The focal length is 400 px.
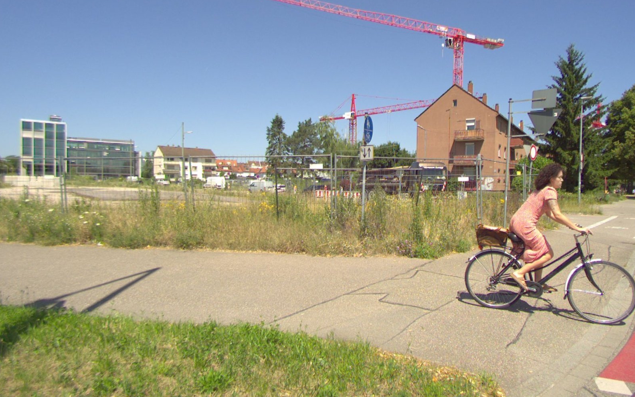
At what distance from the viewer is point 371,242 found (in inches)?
317

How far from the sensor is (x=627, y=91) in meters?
64.9

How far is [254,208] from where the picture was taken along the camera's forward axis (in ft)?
35.2

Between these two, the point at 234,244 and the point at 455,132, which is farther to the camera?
the point at 455,132

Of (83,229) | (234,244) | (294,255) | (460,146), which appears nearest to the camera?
(294,255)

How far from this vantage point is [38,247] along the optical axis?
853 cm

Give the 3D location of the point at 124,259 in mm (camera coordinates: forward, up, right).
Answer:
(7288, -1048, -3455)

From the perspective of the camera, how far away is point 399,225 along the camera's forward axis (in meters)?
8.35

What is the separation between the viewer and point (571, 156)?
4658cm

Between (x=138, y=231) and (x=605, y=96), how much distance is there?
185 ft

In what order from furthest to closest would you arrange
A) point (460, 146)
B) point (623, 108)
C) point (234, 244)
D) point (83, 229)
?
point (623, 108), point (460, 146), point (83, 229), point (234, 244)

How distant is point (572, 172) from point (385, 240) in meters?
48.7

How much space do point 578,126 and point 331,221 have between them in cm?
5150

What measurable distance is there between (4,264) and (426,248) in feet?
24.4

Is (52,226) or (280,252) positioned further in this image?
(52,226)

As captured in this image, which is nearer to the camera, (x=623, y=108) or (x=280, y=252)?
(x=280, y=252)

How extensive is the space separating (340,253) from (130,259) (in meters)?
3.83

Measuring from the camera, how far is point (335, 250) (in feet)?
25.6

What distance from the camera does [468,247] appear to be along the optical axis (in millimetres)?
4867

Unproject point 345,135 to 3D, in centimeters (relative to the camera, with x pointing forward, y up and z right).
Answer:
(7057, 1076, 510)

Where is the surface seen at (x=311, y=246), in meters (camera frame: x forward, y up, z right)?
(7.93, -0.92, -0.11)

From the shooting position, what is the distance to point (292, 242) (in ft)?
25.9

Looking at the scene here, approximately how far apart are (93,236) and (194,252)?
8.52 ft
